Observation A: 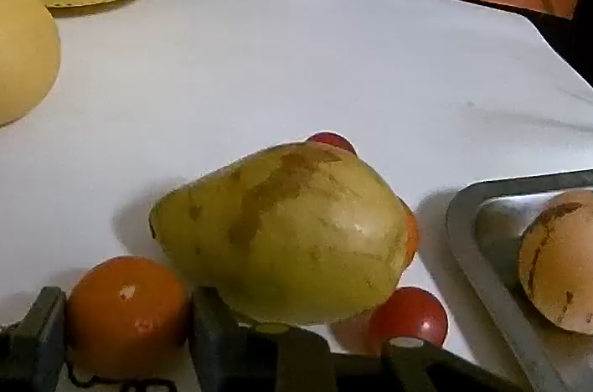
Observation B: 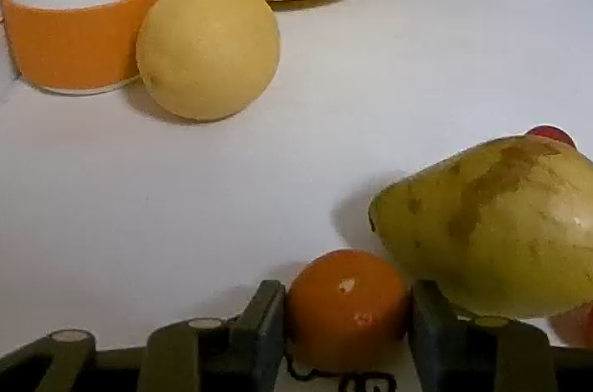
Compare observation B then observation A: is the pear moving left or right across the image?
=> left
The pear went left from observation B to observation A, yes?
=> yes
